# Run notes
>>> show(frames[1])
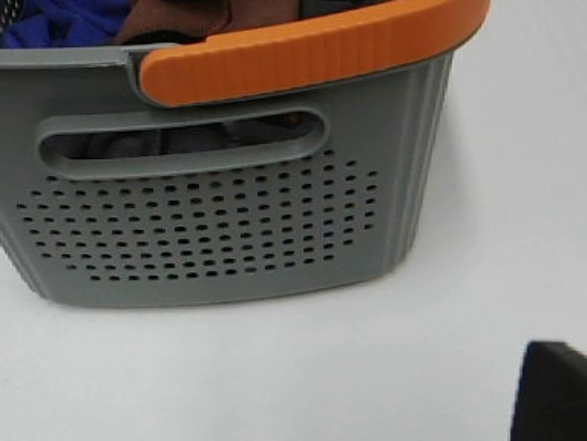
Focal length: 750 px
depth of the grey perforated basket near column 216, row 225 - 36.0 cm
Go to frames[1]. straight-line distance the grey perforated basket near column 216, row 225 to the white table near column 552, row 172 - 23.4 cm
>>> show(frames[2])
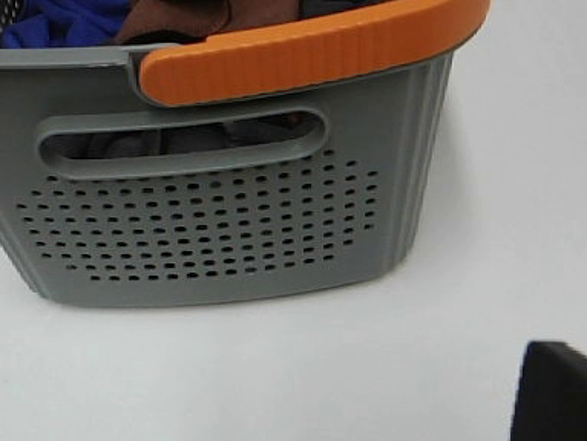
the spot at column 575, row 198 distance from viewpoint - 46.9 cm
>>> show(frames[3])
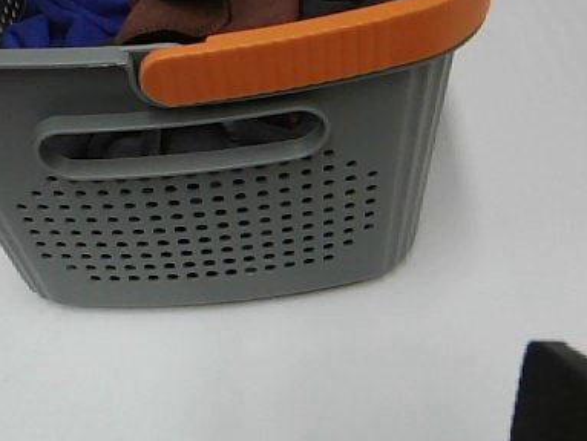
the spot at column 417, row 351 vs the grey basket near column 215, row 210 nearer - the grey basket near column 215, row 210
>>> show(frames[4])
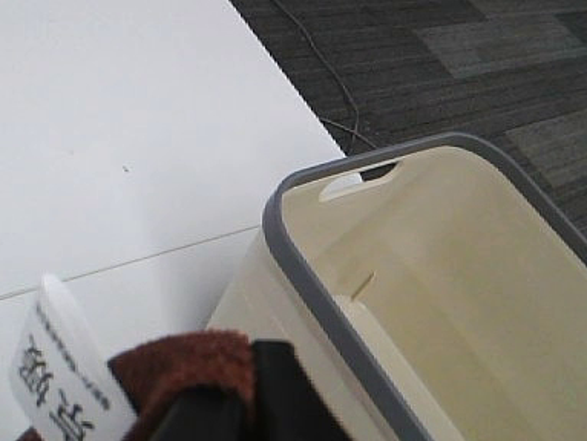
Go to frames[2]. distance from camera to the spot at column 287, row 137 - 35.5 cm
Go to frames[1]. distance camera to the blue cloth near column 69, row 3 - 46.7 cm
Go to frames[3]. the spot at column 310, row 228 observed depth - 37.4 cm
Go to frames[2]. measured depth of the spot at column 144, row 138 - 38.5 cm
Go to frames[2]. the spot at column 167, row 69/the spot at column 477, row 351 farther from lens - the spot at column 477, row 351
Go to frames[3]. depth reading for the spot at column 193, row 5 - 42.7 cm
